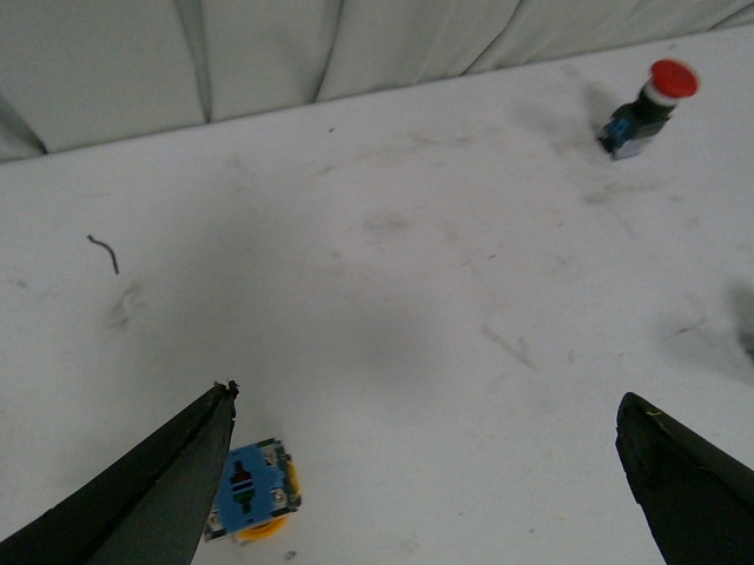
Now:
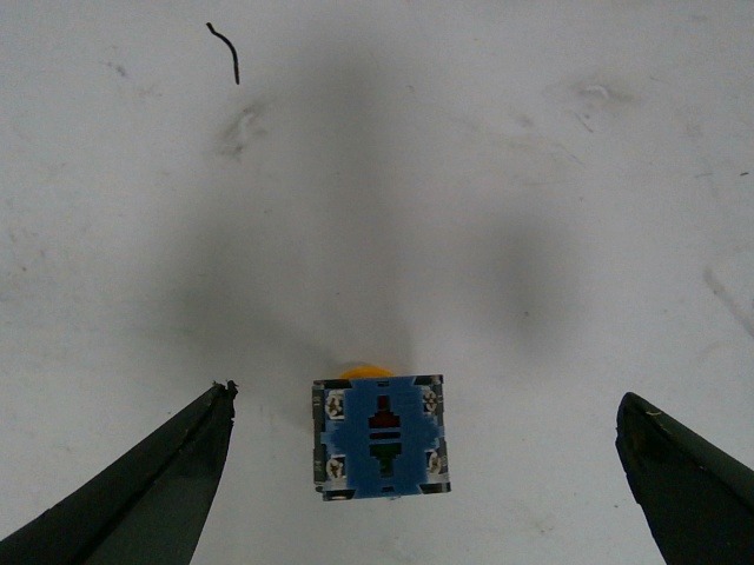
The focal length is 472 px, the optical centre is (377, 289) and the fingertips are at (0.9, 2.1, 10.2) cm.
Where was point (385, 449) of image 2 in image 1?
[244, 495]
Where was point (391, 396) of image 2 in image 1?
[242, 459]
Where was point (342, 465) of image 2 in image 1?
[217, 515]
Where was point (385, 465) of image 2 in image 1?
[245, 506]
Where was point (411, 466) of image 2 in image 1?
[263, 502]
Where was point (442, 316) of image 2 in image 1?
[304, 402]
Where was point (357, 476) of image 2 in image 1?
[227, 518]
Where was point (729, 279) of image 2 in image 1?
[500, 328]
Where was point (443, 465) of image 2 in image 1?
[288, 496]
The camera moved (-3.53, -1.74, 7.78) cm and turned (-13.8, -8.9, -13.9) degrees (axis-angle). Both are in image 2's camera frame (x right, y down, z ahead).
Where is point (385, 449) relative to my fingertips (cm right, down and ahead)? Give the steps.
Same point in image 1: (244, 495)
Lens distortion: small
Without the rotation = (244, 495) rotated by (13.8, 8.9, 13.9) degrees = (298, 341)
Shift in y = 341 - 449 = -108 px
Pixels from centre = 341 - 289 = 52 px
Depth = (focal length × move down - pixels from centre × move ahead) / shift = (472 × (-1.74) - 52 × 7.78) / (-108) = (-821.28 - 404.56) / (-108) = -1225.84 / (-108) = 11.4 cm
Right of the camera = (x - centre x) × depth / focal length = (385 - 377) × 11.4 / 472 = 0.2 cm
Down from the camera = (y - centre y) × depth / focal length = (449 - 289) × 11.4 / 472 = 3.9 cm
Offset = (right, down, depth) - fingertips = (0.2, 3.9, 11.4) - (0.9, 2.1, 10.2) = (-0.7, 1.8, 1.2) cm
If I closed now, would that point be between the fingertips? no
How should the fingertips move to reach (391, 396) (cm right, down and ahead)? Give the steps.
Same point in image 1: (242, 459)
Lens distortion: small
Without the rotation = (242, 459) rotated by (13.8, 8.9, 13.9) degrees = (302, 311)
Shift in x = 302 - 391 = -89 px
Pixels from centre = 302 - 377 = -75 px
Depth = (focal length × move right - pixels from centre × move ahead) / shift = (472 × (-3.53) - (-75) × 7.78) / (-89) = (-1666.16 - (-583.5)) / (-89) = -1082.66 / (-89) = 12.2 cm
Right of the camera = (x - centre x) × depth / focal length = (391 - 377) × 12.2 / 472 = 0.4 cm
Down from the camera = (y - centre y) × depth / focal length = (396 - 289) × 12.2 / 472 = 2.8 cm
Offset = (right, down, depth) - fingertips = (0.4, 2.8, 12.2) - (0.9, 2.1, 10.2) = (-0.5, 0.7, 2.0) cm
If I closed now, would that point be between the fingertips? maybe
